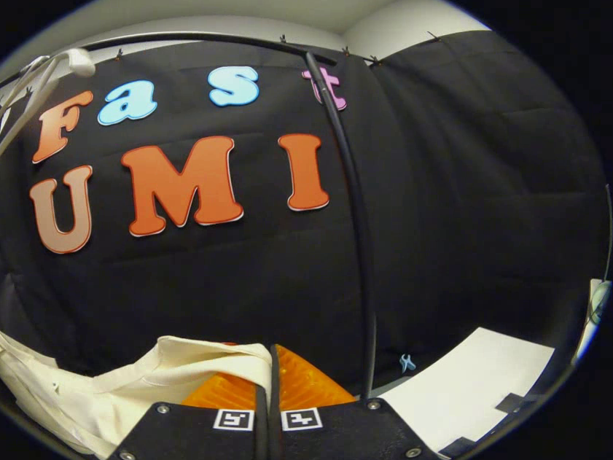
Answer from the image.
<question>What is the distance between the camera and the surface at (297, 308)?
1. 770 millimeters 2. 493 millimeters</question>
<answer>1</answer>
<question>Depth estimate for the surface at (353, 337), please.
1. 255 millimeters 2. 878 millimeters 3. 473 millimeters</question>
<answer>2</answer>
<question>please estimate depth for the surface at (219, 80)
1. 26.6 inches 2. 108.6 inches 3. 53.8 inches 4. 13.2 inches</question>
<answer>1</answer>
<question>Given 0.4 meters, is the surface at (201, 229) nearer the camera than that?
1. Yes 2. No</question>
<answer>2</answer>
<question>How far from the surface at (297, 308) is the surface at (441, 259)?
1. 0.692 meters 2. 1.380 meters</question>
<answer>1</answer>
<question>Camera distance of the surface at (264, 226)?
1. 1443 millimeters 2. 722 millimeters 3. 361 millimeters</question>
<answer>2</answer>
